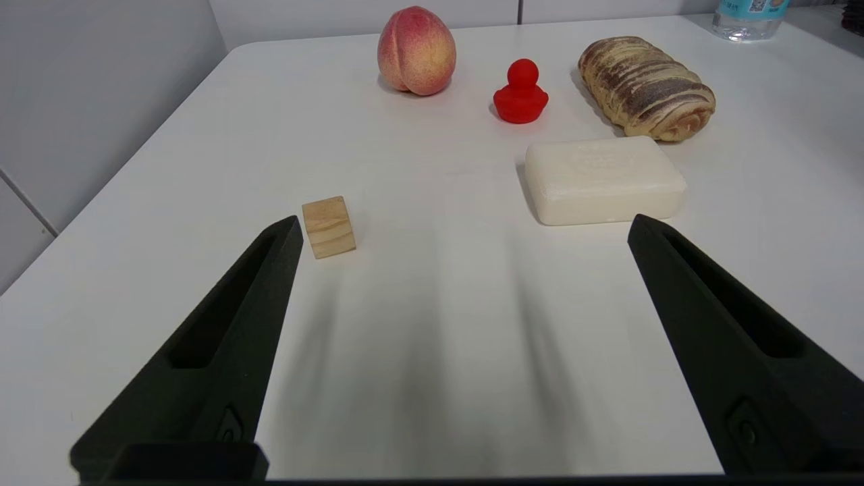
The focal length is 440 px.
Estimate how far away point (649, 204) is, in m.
0.260
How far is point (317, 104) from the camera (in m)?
0.420
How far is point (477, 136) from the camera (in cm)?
35.8
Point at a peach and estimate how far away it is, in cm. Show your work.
Location: (415, 42)
Edge pixels: (379, 42), (455, 58)
Size in pixels = √((455 − 379)² + (58 − 42)²) = 78 px
True size ≈ 7.1 cm
Depth = focal length × true size ÷ size in pixels = 440 × 7.1 ÷ 78 = 40.1 cm
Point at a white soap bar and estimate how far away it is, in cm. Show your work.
Location: (601, 181)
Edge pixels: (528, 185), (680, 175)
Size in pixels = √((680 − 528)² + (185 − 175)²) = 152 px
True size ≈ 8.9 cm
Depth = focal length × true size ÷ size in pixels = 440 × 8.9 ÷ 152 = 25.8 cm
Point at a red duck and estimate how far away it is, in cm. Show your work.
Location: (520, 100)
Edge pixels: (507, 121), (537, 68)
Size in pixels = √((537 − 507)² + (121 − 68)²) = 61 px
True size ≈ 4.8 cm
Depth = focal length × true size ÷ size in pixels = 440 × 4.8 ÷ 61 = 34.6 cm
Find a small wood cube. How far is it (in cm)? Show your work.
Location: (328, 230)
Edge pixels: (321, 201), (335, 253)
Size in pixels = √((335 − 321)² + (253 − 201)²) = 54 px
True size ≈ 3.2 cm
Depth = focal length × true size ÷ size in pixels = 440 × 3.2 ÷ 54 = 26.1 cm
